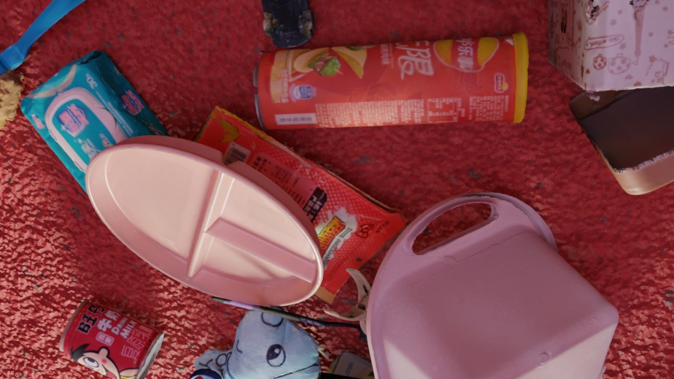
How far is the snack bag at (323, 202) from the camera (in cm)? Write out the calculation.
Opposite edges: (214, 107), (369, 259)
Actual span across the view ≈ 20.4 cm
Span in pixels = sqrt((369 - 214)^2 + (259 - 107)^2) = 217 px
Focal length ≈ 670 px
Depth = focal length * actual span / span in pixels = 670 * 20.4 / 217 = 63.0 cm
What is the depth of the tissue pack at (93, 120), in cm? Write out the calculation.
Opposite edges: (97, 50), (162, 135)
Actual span across the view ≈ 10.2 cm
Span in pixels = sqrt((162 - 97)^2 + (135 - 50)^2) = 107 px
Depth = focal length * actual span / span in pixels = 670 * 10.2 / 107 = 63.9 cm
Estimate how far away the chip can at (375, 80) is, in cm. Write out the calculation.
Opposite edges: (253, 85), (527, 74)
Actual span across the view ≈ 22.8 cm
Span in pixels = sqrt((527 - 253)^2 + (85 - 74)^2) = 274 px
Depth = focal length * actual span / span in pixels = 670 * 22.8 / 274 = 55.8 cm
